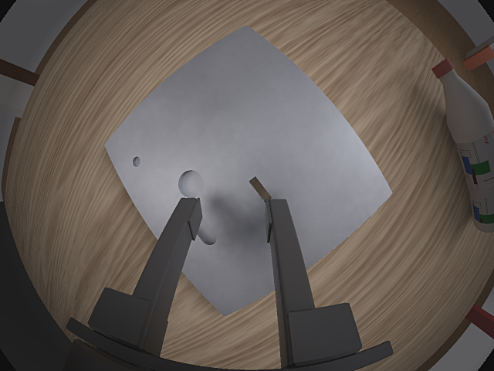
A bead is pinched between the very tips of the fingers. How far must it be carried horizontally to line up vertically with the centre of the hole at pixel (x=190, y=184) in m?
0.040 m.
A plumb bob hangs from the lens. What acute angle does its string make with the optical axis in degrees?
5°.
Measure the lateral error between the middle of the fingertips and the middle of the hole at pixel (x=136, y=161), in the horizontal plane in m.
0.098 m.
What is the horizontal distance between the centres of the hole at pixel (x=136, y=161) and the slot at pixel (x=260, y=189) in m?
0.111 m.
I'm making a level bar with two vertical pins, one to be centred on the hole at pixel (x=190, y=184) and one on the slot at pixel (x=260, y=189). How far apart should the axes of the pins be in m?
0.054 m.
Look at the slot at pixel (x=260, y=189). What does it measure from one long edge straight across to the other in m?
0.006 m.
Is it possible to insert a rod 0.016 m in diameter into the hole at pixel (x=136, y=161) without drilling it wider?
No.
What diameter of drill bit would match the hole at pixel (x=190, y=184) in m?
0.022 m.
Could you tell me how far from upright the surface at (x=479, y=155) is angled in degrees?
19°.
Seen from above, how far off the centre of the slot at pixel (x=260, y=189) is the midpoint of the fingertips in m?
0.020 m.
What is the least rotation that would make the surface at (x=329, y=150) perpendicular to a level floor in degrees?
90°.
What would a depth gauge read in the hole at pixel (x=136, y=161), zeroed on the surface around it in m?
0.004 m.
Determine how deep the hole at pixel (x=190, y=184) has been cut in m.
0.007 m.
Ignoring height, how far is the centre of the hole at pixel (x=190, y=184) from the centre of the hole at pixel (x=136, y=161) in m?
0.059 m.
